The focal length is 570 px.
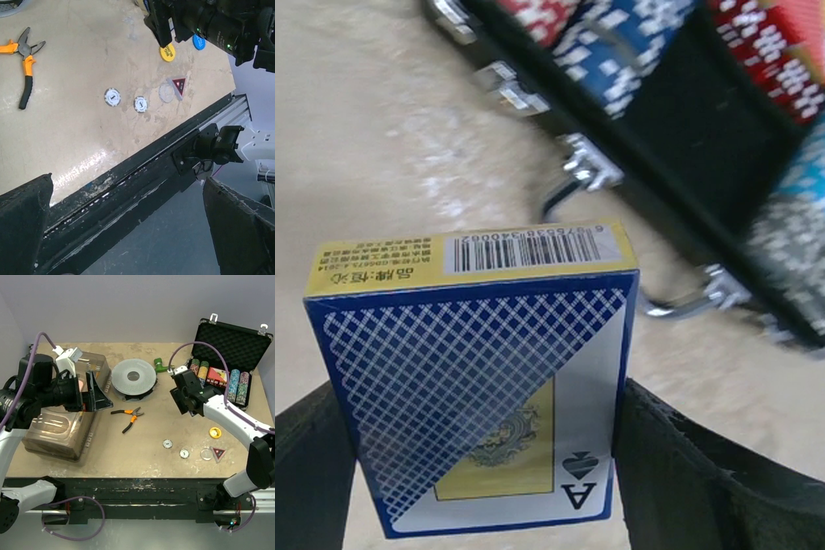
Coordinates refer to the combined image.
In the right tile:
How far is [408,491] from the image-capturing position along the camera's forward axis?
0.451 ft

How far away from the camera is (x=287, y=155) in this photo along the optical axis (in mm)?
220

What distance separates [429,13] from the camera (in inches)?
9.34

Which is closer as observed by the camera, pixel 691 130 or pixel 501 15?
pixel 501 15

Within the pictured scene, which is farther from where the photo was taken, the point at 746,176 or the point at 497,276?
the point at 746,176

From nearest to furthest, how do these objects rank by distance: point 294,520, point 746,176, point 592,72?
point 294,520, point 592,72, point 746,176

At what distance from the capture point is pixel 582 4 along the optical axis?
9.20 inches

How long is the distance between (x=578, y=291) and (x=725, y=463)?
0.038 m

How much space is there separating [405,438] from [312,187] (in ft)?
0.461

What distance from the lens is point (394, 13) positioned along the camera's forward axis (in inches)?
9.07

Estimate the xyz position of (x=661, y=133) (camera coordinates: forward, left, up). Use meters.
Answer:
(0.288, -0.054, 0.069)

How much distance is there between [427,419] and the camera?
12.3 cm

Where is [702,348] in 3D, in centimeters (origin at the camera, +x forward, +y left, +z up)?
(34.8, -9.0, -4.4)

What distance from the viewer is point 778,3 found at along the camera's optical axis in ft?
0.952

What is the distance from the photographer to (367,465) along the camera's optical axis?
0.130m

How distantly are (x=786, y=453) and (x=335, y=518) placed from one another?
0.366m

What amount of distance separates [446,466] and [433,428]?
0.048ft
